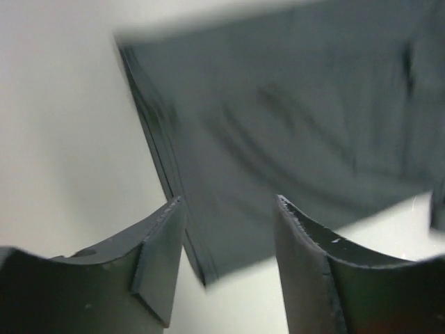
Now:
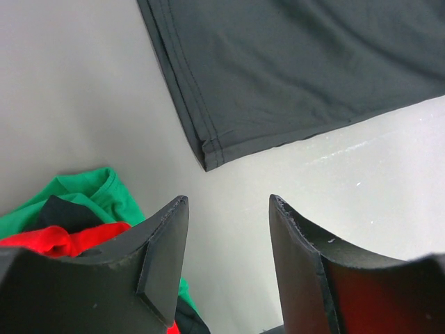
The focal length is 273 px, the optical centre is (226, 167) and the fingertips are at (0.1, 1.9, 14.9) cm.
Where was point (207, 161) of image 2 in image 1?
[205, 279]
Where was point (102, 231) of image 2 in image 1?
out of view
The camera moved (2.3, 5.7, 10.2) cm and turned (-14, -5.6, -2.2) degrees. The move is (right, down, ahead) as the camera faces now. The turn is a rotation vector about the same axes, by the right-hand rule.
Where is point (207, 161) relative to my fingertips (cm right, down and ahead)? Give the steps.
In image 1: (205, 279)
Lens distortion: small
Without the rotation = (205, 279) rotated by (14, 5.6, 2.2) degrees = (230, 206)
Parallax in y = 206 − 161 = 45 px
Pixels from centre = 206 − 167 = 39 px
Depth = (focal length × move down − pixels from centre × move ahead) ÷ parallax = (273 × 5.7 − 39 × 10.2) ÷ 45 = (1556.1 − 397.8) ÷ 45 = 1158.3 ÷ 45 = 25.7 cm
Right of the camera = (x − centre x) × depth ÷ focal length = (207 − 226) × 25.7 ÷ 273 = -1.8 cm
Down from the camera = (y − centre y) × depth ÷ focal length = (161 − 167) × 25.7 ÷ 273 = -0.6 cm
Offset = (right, down, depth) − fingertips = (-1.8, -0.6, 25.7) − (0.1, 1.9, 14.9) = (-1.9, -2.5, 10.8) cm
If I closed now, would that point be between the fingertips? no
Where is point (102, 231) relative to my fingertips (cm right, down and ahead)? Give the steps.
In image 1: out of view, so can't triangulate
Depth ≈ 19.7 cm
Right of the camera = (x − centre x) × depth ÷ focal length = (102 − 226) × 19.7 ÷ 273 = -8.9 cm
Down from the camera = (y − centre y) × depth ÷ focal length = (231 − 167) × 19.7 ÷ 273 = 4.6 cm
Offset = (right, down, depth) − fingertips = (-8.9, 4.6, 19.7) − (0.1, 1.9, 14.9) = (-9.0, 2.7, 4.8) cm
If I closed now, would that point be between the fingertips? no
